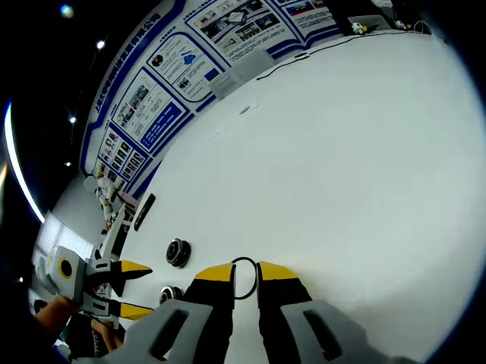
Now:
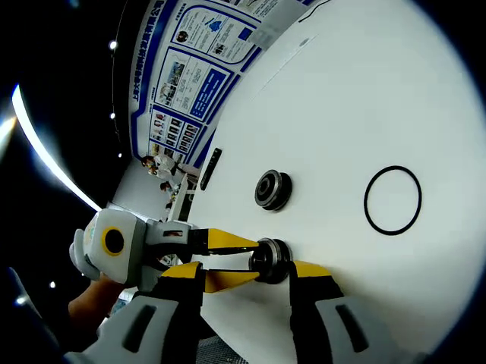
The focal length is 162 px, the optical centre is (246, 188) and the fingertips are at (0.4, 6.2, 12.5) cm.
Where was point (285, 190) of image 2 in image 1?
[184, 255]
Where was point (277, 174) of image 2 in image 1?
[180, 243]
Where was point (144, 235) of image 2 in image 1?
[84, 268]
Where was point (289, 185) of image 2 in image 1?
[188, 251]
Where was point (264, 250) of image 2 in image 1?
[167, 293]
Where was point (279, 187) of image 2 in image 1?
[180, 253]
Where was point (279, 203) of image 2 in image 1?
[180, 263]
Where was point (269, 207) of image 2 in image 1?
[174, 264]
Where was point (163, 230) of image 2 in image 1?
[96, 264]
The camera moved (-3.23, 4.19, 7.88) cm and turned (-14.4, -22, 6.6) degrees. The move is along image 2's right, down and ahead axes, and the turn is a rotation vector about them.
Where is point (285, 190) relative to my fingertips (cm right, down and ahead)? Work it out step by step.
Match in image 1: (184, 255)
Lens distortion: too large to triangulate
Estimated depth ~ 15.6 cm
Right of the camera = (x - centre x) * depth / focal length = (285 - 246) * 15.6 / 162 = 3.8 cm
Down from the camera = (y - centre y) * depth / focal length = (190 - 188) * 15.6 / 162 = 0.2 cm
From the fingertips = (right, down, depth) - fingertips = (3.8, 0.2, 15.6) - (0.4, 6.2, 12.5) = (3.4, -6.0, 3.1) cm
Is that point where the fingertips would close? no
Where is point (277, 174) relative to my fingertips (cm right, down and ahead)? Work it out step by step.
Match in image 1: (180, 243)
Lens distortion: too large to triangulate
Estimated depth ~ 16.1 cm
Right of the camera = (x - centre x) * depth / focal length = (277 - 246) * 16.1 / 162 = 3.1 cm
Down from the camera = (y - centre y) * depth / focal length = (174 - 188) * 16.1 / 162 = -1.4 cm
From the fingertips = (right, down, depth) - fingertips = (3.1, -1.4, 16.1) - (0.4, 6.2, 12.5) = (2.7, -7.6, 3.6) cm
Is that point where the fingertips would close? no
